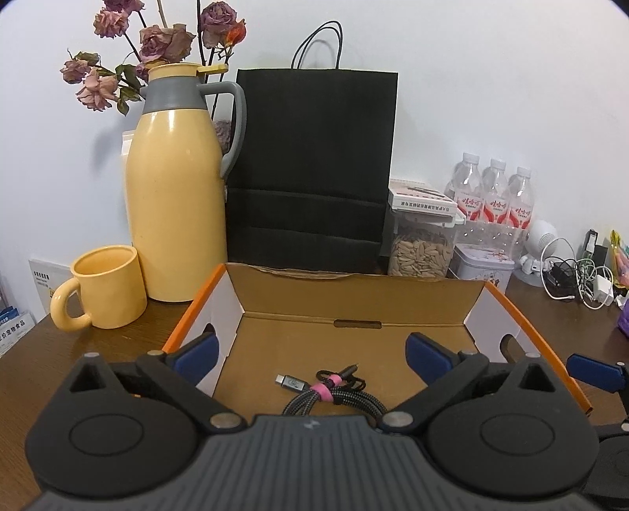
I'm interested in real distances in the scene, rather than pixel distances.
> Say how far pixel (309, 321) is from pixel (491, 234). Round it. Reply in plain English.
From pixel (309, 321) to pixel (491, 234) it is 39 centimeters.
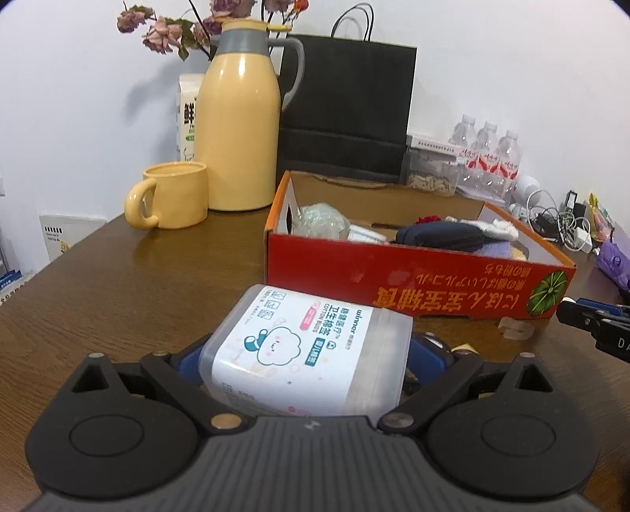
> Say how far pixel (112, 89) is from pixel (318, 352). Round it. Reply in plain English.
From pixel (112, 89) to pixel (318, 352) it is 90 centimeters.
